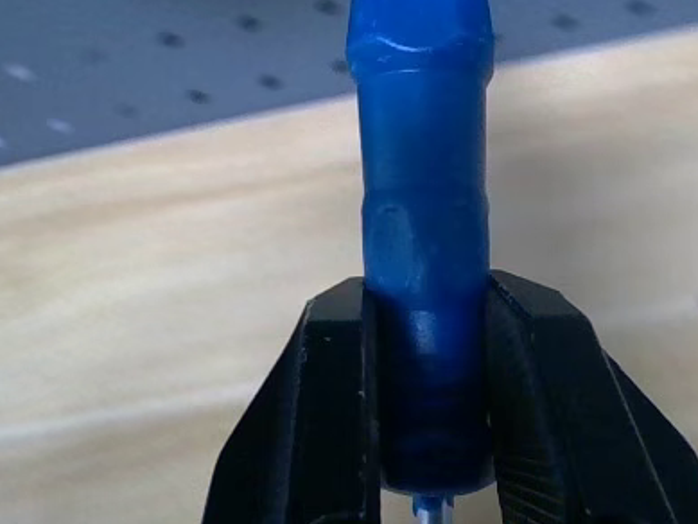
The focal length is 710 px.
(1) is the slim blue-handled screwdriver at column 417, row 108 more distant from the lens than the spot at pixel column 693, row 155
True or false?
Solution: False
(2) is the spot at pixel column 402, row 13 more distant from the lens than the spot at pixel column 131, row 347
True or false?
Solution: False
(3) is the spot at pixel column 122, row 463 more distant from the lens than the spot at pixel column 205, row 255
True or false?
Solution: False
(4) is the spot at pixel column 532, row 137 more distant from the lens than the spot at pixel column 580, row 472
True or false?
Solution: True
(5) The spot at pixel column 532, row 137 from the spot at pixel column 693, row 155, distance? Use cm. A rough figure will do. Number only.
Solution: 5
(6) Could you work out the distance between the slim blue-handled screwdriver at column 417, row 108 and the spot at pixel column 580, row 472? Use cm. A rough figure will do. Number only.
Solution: 5
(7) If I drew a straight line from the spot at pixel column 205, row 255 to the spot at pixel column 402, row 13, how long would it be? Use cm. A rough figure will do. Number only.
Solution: 14
